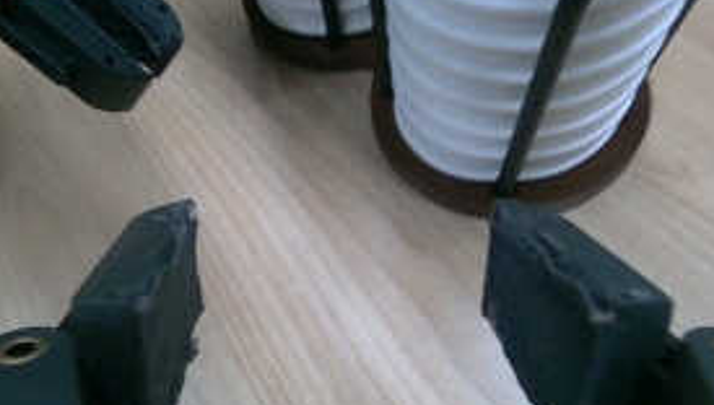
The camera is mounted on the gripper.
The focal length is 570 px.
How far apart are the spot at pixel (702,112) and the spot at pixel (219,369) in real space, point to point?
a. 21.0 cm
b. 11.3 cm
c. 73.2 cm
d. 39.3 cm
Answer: a
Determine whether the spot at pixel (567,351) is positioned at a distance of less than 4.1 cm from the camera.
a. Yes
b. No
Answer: b
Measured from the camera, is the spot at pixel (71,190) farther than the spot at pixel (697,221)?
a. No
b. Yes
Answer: b
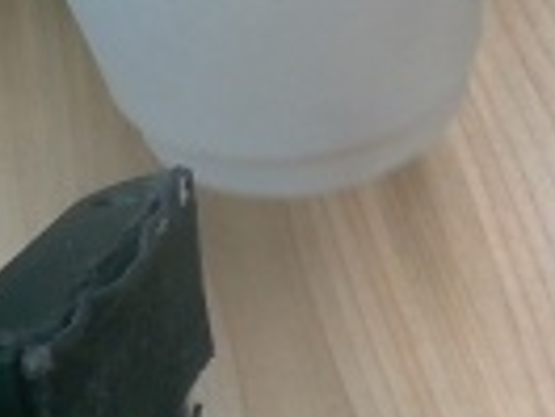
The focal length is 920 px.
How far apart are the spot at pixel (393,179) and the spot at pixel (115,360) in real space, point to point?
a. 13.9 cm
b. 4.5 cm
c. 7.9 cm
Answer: a
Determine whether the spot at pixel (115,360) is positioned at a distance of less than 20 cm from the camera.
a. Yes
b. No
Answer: a
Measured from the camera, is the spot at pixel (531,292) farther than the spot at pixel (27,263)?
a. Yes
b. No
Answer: a
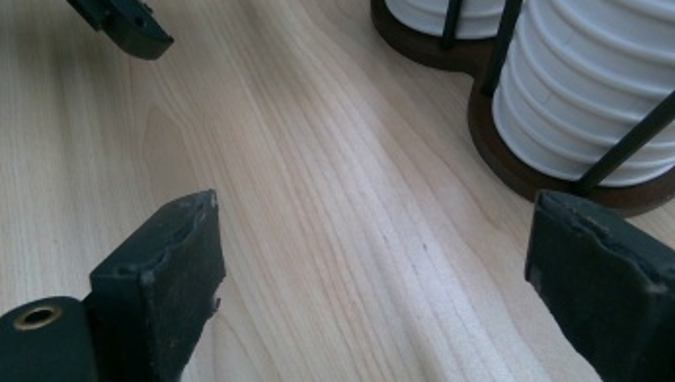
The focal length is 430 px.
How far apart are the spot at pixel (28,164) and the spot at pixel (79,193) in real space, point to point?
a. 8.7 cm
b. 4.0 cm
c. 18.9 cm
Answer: b
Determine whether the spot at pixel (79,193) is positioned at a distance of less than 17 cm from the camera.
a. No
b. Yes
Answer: a
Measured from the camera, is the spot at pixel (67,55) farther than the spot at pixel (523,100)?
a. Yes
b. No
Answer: a
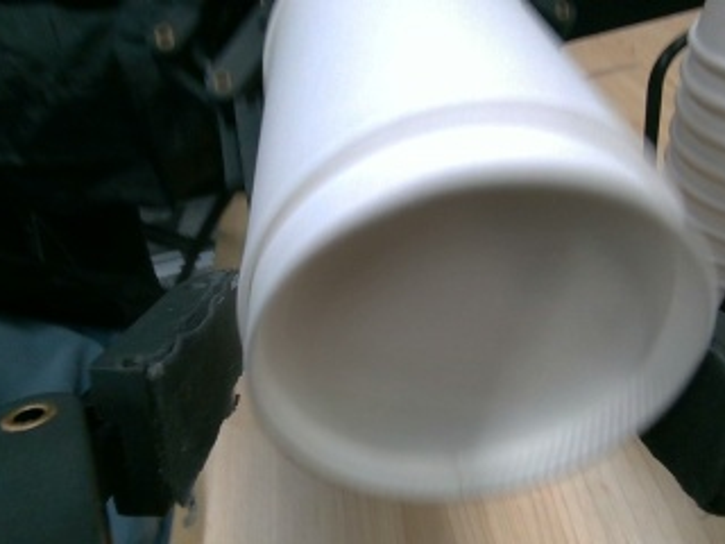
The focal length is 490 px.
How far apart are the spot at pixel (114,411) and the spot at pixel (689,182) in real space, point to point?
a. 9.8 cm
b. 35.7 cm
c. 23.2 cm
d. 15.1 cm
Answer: c
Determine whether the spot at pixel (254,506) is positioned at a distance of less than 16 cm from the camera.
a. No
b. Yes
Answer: a
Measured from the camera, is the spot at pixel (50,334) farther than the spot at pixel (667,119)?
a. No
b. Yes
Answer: a
